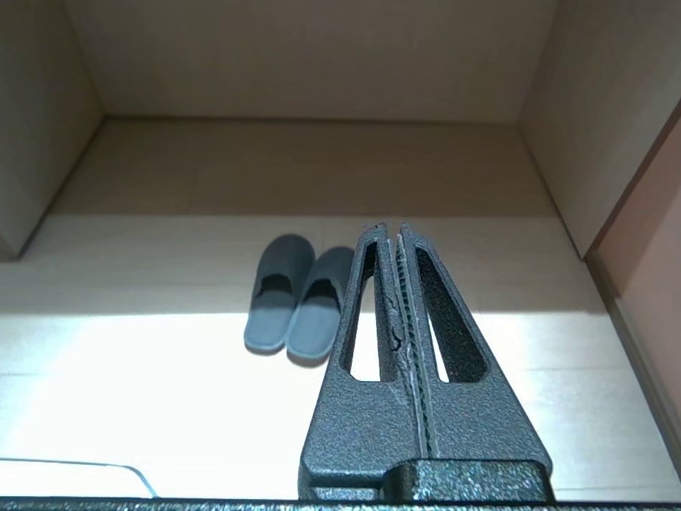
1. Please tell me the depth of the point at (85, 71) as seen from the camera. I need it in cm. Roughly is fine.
117 cm
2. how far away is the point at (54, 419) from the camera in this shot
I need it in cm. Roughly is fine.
73 cm
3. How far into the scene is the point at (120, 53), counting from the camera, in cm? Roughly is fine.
115 cm
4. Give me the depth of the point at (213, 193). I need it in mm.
1077 mm
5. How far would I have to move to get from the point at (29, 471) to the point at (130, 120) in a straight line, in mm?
1037 mm
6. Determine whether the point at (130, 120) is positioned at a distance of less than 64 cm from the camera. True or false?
false
